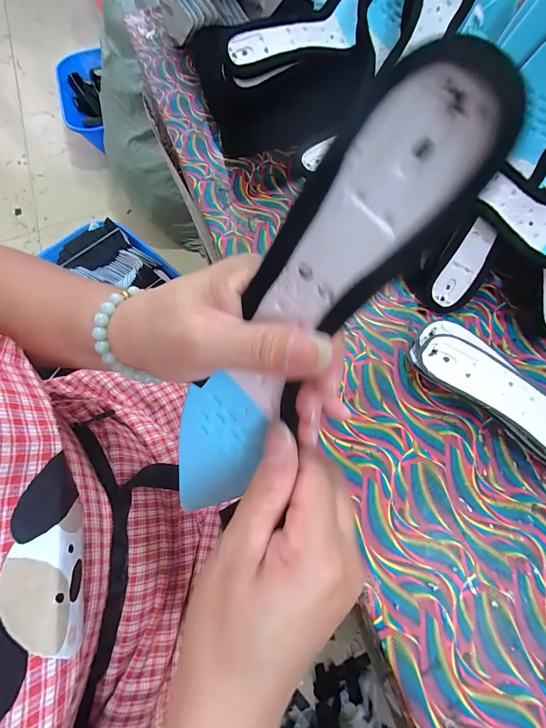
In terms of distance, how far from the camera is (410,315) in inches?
12.87

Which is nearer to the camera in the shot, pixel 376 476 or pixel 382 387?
pixel 376 476

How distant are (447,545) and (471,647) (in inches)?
2.55

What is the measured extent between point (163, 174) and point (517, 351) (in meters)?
1.092

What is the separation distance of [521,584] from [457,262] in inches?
11.04

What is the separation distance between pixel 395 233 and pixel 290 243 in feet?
0.133

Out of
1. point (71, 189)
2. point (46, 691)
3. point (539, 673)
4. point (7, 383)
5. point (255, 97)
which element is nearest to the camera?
point (46, 691)

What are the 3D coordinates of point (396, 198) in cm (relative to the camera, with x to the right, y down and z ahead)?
(4.1, -5.5, 10.2)

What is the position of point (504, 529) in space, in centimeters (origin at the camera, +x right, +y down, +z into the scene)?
(18.9, 13.5, 25.2)

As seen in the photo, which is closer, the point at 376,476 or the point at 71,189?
the point at 376,476

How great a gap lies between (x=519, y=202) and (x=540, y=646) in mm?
360

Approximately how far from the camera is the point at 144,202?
1226mm

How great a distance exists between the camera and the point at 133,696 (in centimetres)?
24.0

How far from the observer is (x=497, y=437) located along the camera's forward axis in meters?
0.278

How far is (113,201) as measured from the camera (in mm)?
1350

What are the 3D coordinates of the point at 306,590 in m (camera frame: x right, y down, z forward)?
(0.013, 0.089, 0.121)

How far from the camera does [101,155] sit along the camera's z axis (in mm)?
1576

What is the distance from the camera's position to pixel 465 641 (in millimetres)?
225

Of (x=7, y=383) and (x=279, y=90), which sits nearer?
(x=7, y=383)

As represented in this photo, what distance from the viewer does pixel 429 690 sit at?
0.709 feet

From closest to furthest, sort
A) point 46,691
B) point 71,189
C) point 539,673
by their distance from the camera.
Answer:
point 46,691 → point 539,673 → point 71,189

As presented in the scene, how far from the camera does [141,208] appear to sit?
4.186ft

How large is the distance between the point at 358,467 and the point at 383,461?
0.89 inches
